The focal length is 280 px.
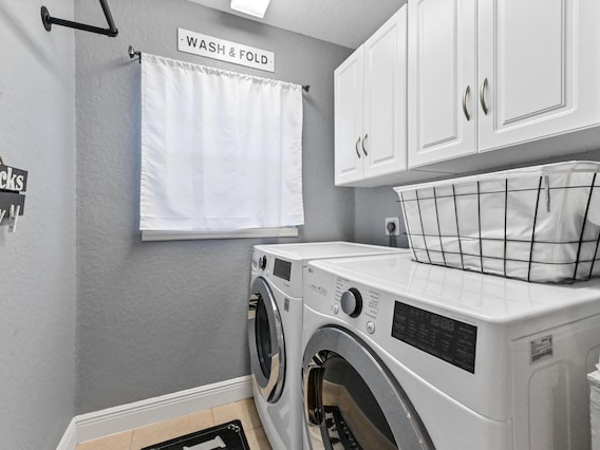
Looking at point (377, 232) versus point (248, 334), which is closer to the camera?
point (248, 334)

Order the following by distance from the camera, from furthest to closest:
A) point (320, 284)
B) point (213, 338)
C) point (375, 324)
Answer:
point (213, 338) > point (320, 284) > point (375, 324)

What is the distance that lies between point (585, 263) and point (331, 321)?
67 centimetres

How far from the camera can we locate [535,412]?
48 centimetres

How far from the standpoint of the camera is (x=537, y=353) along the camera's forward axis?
1.60ft

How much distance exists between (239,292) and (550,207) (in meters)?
1.52

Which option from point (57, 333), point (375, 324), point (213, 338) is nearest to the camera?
point (375, 324)

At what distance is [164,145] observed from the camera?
1.51 metres

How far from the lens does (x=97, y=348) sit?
55.9 inches

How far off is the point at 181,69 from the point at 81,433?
79.3 inches

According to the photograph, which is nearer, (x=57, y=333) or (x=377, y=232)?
(x=57, y=333)

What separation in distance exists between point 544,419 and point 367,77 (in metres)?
1.55

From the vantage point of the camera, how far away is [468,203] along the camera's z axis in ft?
2.85

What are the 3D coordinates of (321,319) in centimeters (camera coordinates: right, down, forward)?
(7, 29, 87)

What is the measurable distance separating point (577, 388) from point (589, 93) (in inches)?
27.8

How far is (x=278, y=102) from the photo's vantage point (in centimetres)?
180

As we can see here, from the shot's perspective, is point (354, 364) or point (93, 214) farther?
point (93, 214)

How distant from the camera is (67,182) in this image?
4.19 feet

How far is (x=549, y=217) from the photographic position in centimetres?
70

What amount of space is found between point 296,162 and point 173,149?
764 mm

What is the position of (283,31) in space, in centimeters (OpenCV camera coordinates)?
(-12, -131, 187)

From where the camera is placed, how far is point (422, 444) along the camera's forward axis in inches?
20.2

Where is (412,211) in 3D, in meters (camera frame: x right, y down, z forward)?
(0.42, -0.05, 1.07)
